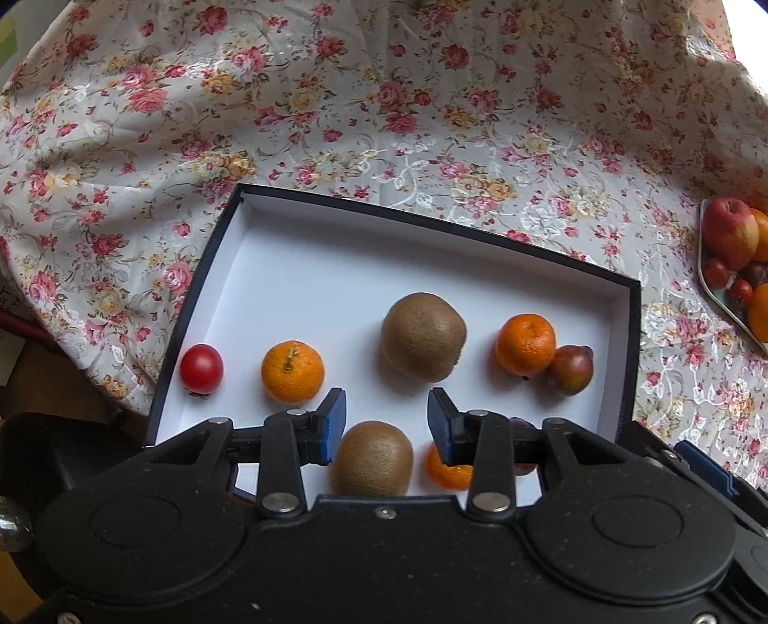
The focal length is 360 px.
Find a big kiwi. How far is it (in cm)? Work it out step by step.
Pixel: (423, 336)
Opposite edges: (406, 378), (437, 296)
Apparent size = √((437 - 406)² + (378 - 296)²) = 88 px
Physical size ≈ 5.5 cm
Distance = focal length · physical size / apparent size = 360 · 5.5 / 88 = 22.5 cm
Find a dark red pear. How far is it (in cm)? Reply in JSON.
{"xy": [570, 371], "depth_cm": 21.6}
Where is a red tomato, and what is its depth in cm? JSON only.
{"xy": [202, 368], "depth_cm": 22.4}
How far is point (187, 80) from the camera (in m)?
0.196
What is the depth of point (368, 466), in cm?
19.1
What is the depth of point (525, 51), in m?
0.261
